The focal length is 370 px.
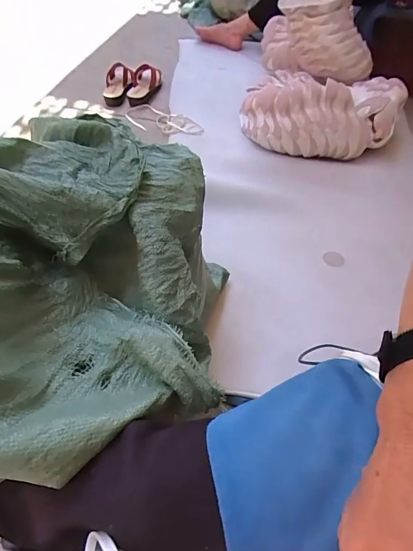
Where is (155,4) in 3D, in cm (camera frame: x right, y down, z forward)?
(-30.9, -162.5, 223.6)

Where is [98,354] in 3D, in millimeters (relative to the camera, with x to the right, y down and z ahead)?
(-122, 90, 423)

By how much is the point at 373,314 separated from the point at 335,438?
2.011 ft

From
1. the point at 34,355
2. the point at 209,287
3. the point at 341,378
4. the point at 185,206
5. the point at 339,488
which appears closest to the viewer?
the point at 339,488

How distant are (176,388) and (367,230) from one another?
2.341 ft

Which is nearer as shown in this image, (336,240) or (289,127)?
(336,240)

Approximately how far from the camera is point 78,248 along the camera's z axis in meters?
0.440

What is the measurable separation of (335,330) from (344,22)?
0.993 meters

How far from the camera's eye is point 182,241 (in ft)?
1.745

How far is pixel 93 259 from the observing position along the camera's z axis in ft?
1.731

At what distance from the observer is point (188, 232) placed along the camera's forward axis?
53.0cm

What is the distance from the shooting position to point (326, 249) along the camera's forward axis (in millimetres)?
902

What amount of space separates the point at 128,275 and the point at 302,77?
99.4 cm

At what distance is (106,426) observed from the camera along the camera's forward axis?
33.7cm

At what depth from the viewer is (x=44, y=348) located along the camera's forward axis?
0.405 metres

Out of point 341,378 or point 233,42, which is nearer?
point 341,378

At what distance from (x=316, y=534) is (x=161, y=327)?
0.255m

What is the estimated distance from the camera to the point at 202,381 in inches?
16.39

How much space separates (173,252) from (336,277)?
1.696 ft

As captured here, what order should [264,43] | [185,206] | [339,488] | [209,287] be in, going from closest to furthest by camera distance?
[339,488]
[185,206]
[209,287]
[264,43]

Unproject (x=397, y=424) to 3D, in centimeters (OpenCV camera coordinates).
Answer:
(10.4, 8.1, 20.3)

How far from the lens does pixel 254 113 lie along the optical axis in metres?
1.142

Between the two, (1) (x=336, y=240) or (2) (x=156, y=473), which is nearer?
(2) (x=156, y=473)
